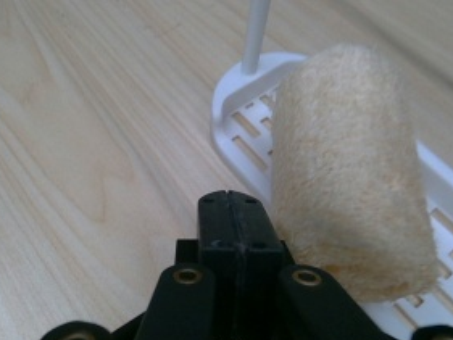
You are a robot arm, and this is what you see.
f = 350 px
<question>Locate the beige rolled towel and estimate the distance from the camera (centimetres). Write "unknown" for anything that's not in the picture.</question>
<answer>(352,170), 10.7cm</answer>
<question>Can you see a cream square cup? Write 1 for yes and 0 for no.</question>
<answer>0</answer>
